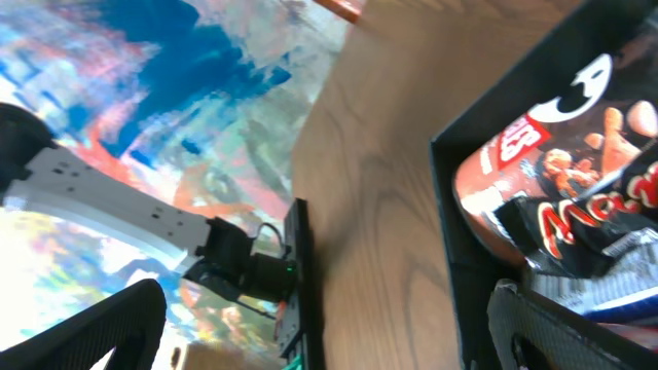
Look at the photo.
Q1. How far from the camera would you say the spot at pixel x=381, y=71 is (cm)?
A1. I'd say 52.7 cm.

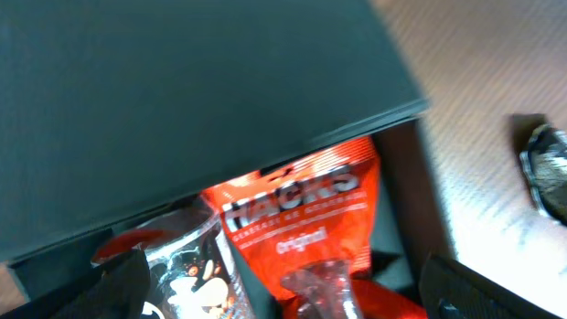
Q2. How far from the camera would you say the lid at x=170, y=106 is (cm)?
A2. I'd say 13.3 cm.

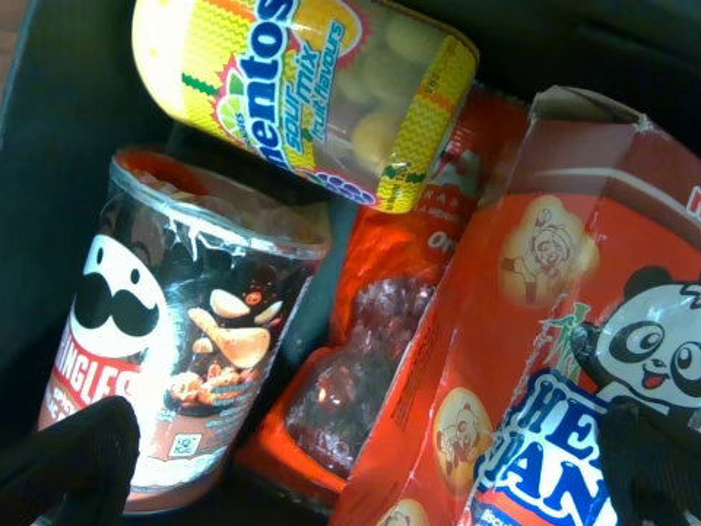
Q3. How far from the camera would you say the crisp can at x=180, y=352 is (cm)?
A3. I'd say 13.6 cm.

